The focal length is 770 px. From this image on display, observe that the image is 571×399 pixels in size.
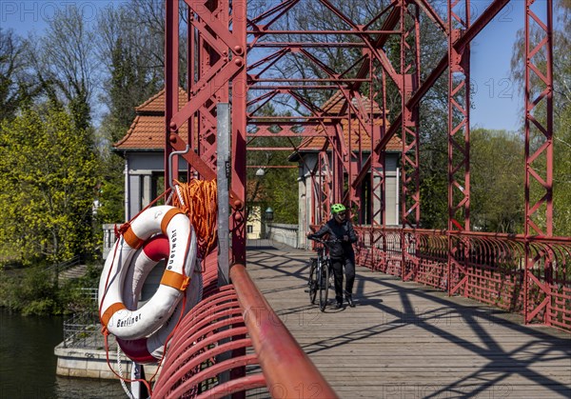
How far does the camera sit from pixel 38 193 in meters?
43.6

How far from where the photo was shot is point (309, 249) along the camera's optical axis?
36219 millimetres

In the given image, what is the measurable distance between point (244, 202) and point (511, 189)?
129 ft

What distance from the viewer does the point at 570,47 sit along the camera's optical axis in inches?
1086

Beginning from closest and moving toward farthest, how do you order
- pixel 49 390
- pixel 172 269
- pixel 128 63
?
pixel 172 269 < pixel 49 390 < pixel 128 63

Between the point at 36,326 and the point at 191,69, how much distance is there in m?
24.7

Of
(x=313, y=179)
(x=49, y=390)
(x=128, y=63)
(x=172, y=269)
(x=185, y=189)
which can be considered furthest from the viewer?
(x=128, y=63)

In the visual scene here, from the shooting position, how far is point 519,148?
5897cm

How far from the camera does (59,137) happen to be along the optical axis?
4416cm

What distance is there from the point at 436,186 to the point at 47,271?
2004 centimetres

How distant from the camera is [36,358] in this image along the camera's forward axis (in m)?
28.0

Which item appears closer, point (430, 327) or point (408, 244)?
point (430, 327)

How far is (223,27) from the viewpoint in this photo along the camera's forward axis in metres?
7.63

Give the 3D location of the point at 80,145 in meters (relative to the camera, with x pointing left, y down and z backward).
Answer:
(11.96, -3.16, -45.00)

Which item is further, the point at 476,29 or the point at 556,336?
the point at 476,29

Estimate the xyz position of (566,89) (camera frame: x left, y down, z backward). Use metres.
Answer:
(-10.74, -4.18, -29.48)

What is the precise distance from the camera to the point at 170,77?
29.5 ft

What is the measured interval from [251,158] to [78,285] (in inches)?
866

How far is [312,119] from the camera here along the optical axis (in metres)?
28.8

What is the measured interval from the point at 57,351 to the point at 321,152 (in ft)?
47.0

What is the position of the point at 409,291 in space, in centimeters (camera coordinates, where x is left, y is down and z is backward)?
(-241, 179, -1499)

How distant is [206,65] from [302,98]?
16.0 meters

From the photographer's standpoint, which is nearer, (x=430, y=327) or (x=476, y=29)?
(x=430, y=327)
